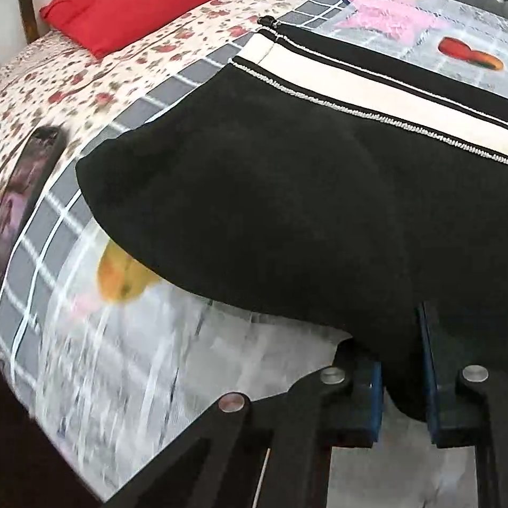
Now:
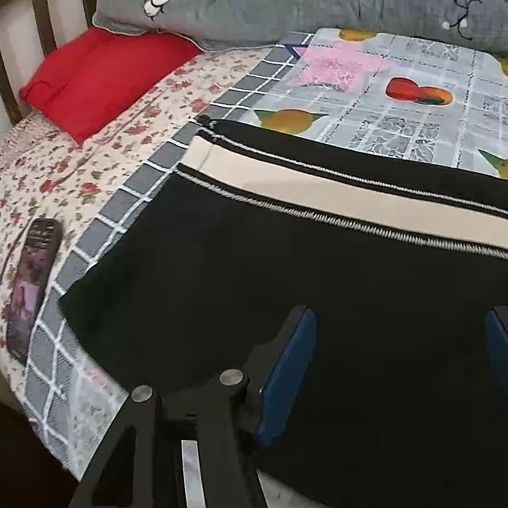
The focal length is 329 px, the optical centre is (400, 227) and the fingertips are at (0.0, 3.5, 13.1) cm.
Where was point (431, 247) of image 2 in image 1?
[496, 162]
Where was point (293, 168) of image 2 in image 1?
[359, 75]
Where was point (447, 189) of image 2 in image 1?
out of view
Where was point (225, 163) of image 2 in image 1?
[286, 62]
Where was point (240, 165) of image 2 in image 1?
[302, 66]
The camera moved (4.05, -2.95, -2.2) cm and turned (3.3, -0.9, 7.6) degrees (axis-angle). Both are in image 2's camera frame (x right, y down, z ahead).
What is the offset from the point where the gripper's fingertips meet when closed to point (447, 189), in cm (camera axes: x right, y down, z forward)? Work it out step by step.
In image 1: out of view, so can't triangulate
Depth ≈ 24.4 cm
Right of the camera = (x − centre x) × depth / focal length = (447 − 400) × 24.4 / 329 = 3.5 cm
Down from the camera = (y − centre y) × depth / focal length = (189 − 227) × 24.4 / 329 = -2.8 cm
From the fingertips = (right, down, depth) − fingertips = (3.5, -2.8, 24.4) − (0.0, 3.5, 13.1) = (3.5, -6.3, 11.3) cm
Is that point where the fingertips would close? no
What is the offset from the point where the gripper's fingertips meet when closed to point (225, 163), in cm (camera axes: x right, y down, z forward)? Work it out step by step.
In image 1: (286, 62)
Lens distortion: too large to triangulate
Depth ≈ 22.6 cm
Right of the camera ≈ -13.6 cm
Down from the camera ≈ -5.0 cm
From the fingertips = (right, down, depth) − fingertips = (-13.6, -5.0, 22.6) − (0.0, 3.5, 13.1) = (-13.6, -8.5, 9.5) cm
Is that point where the fingertips would close? no
